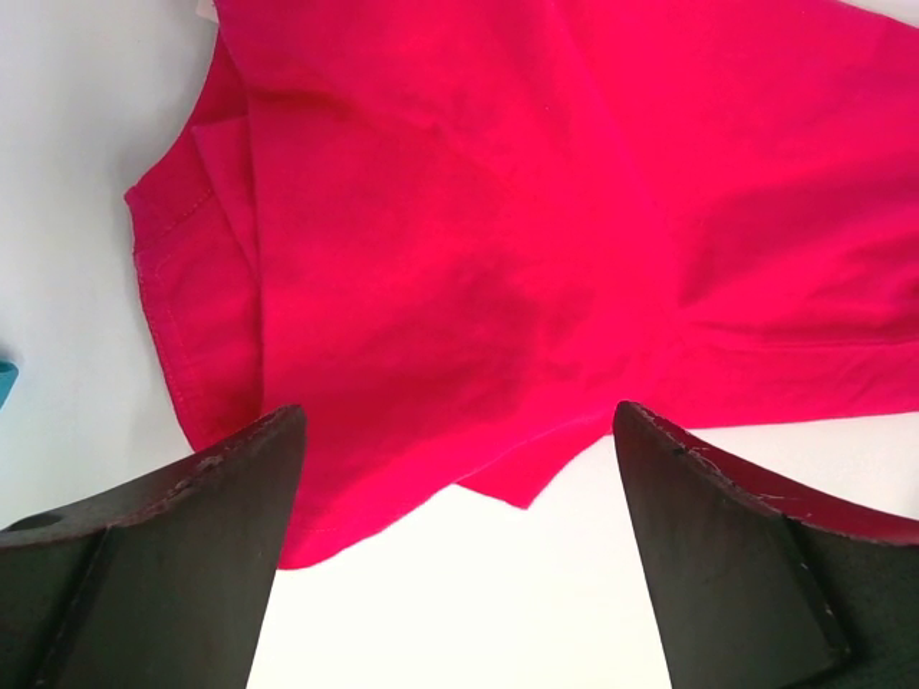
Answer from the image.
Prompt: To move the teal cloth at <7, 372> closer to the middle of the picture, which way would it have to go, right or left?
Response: right

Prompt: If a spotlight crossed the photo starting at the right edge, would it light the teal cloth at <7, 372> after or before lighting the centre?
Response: after

